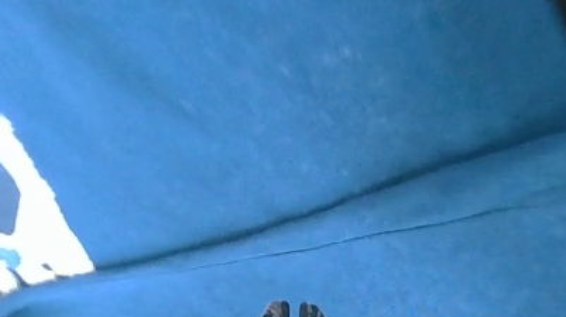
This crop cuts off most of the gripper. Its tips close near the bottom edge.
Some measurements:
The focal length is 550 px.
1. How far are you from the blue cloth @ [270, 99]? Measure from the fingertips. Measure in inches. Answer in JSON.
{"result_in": 3.7}
